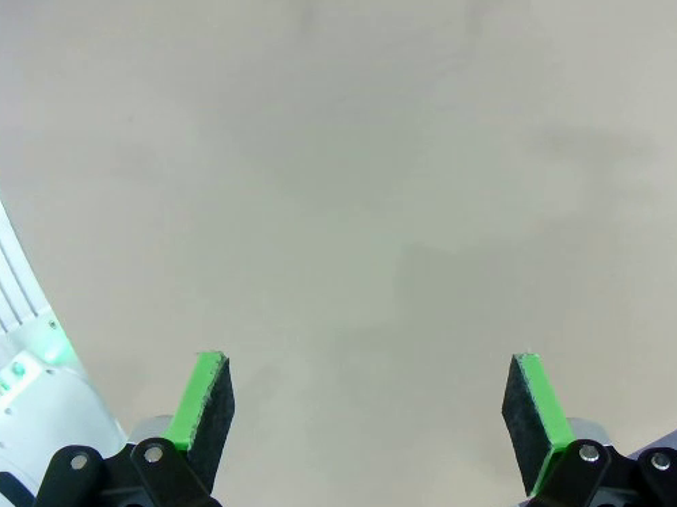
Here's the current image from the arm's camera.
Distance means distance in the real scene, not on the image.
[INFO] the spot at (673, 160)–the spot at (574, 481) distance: 308 millimetres.
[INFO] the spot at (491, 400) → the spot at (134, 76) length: 335 millimetres.
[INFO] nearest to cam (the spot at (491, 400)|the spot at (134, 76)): The spot at (134, 76).
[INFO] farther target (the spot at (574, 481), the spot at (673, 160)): The spot at (673, 160).
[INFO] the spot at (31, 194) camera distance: 297 millimetres.
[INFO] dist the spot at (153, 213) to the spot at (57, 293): 104 millimetres.
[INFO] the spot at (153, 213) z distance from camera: 302 millimetres.
